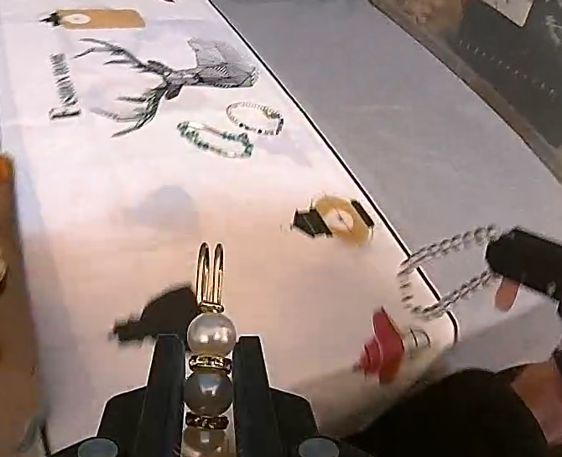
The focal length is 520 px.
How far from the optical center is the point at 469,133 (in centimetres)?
65.8

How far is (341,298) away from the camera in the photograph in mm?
396

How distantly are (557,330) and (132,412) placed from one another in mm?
655

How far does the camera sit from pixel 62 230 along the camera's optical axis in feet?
1.163

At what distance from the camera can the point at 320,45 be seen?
0.712m

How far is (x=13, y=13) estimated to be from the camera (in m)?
0.553

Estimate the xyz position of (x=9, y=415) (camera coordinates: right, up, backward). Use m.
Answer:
(-0.152, -0.109, -0.252)

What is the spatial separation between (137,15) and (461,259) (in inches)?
19.72

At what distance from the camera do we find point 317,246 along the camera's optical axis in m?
0.427

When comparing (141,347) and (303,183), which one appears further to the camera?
(303,183)

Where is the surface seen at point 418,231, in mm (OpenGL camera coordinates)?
(132, -4, -482)

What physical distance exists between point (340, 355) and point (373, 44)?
57.4cm

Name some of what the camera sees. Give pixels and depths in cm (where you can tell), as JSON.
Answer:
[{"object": "pearl earring", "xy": [209, 403], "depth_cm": 11.5}, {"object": "pale bead bracelet", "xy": [257, 118]}, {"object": "green bead bracelet", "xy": [217, 141]}]

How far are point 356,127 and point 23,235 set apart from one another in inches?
15.03

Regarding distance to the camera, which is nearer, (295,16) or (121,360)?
(121,360)

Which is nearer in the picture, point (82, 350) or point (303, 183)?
point (82, 350)

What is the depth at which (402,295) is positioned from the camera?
1.373 ft

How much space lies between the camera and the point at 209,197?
426 mm
